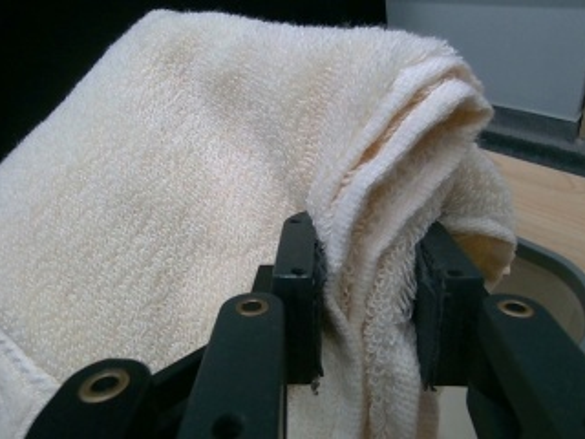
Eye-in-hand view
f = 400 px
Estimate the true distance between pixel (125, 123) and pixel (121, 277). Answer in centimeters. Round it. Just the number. 5
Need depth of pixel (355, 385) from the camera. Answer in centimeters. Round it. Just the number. 8
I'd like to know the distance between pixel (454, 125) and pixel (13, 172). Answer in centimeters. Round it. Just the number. 14
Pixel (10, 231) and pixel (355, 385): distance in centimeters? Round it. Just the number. 12
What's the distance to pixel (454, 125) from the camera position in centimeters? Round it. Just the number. 8
